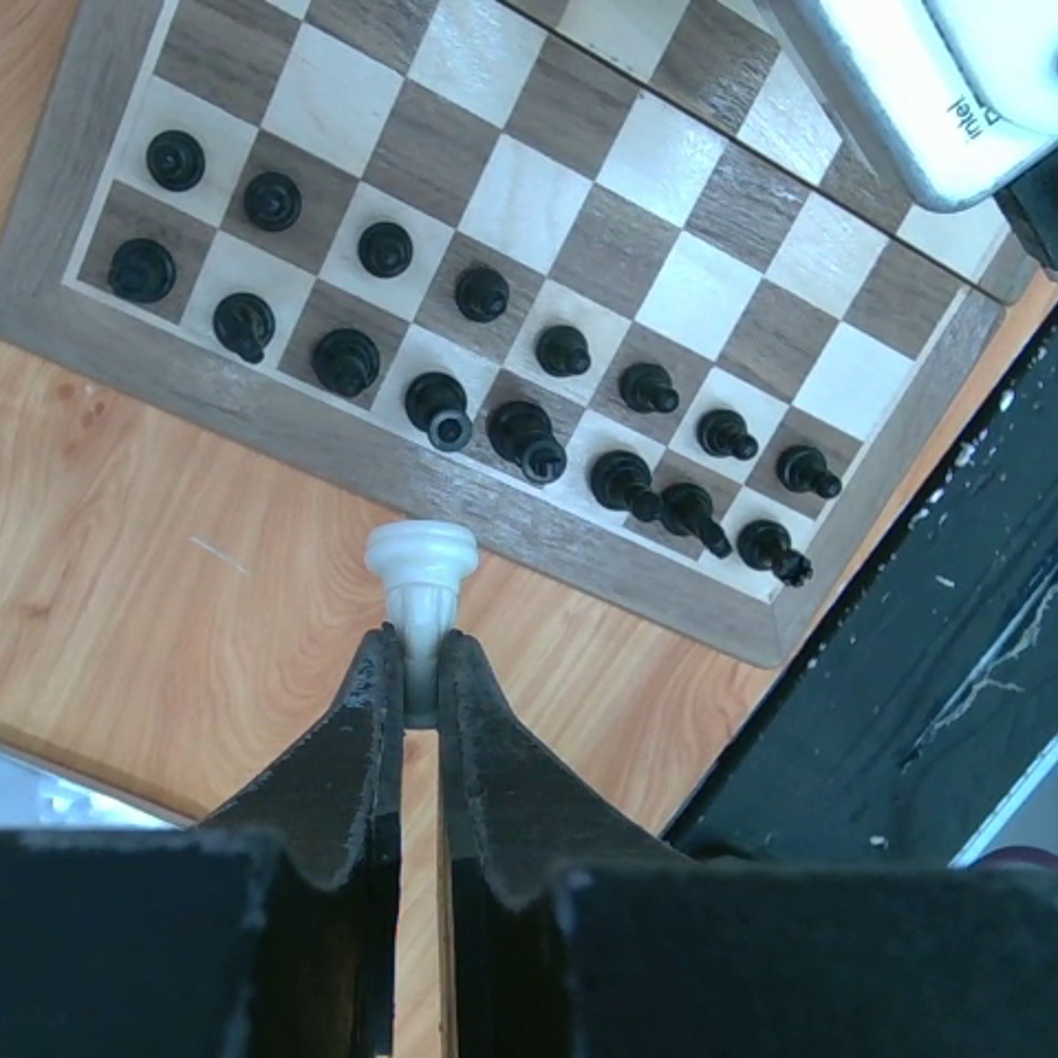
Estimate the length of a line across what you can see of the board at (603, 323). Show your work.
True span ≈ 28.6 cm
Edge pixels: (54, 85), (911, 457)
Apparent span = √((911 - 54)² + (457 - 85)²) = 934 px
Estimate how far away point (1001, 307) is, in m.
0.306
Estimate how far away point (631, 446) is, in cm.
30.8
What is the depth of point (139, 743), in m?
0.351
